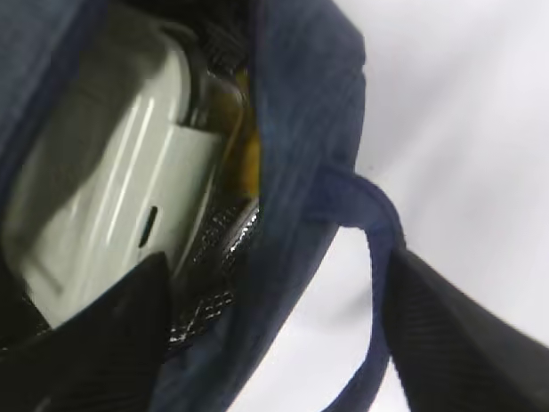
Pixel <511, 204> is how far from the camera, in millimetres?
278 mm
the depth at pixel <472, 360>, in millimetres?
73 mm
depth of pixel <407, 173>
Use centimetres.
28.4 cm
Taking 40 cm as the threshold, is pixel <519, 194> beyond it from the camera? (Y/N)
N
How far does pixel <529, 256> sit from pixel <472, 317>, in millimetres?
227 mm
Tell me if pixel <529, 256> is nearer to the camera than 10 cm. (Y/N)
N
